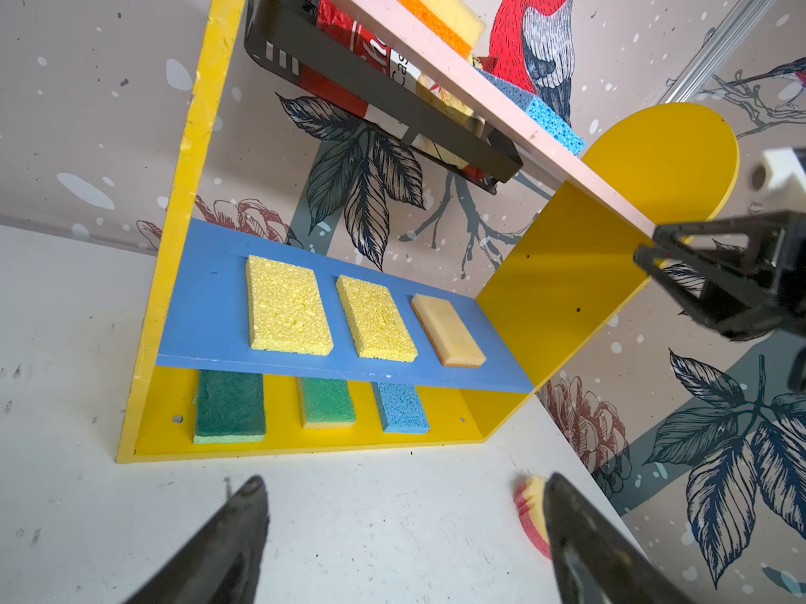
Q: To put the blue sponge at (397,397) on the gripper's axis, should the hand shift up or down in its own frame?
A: Down.
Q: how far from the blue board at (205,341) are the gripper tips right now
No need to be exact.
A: 10 inches.
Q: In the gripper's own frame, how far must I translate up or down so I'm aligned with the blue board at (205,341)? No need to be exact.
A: Down 3 inches.
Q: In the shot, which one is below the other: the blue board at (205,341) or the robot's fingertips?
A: The robot's fingertips.
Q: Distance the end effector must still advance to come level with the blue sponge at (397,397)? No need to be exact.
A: 14 inches.
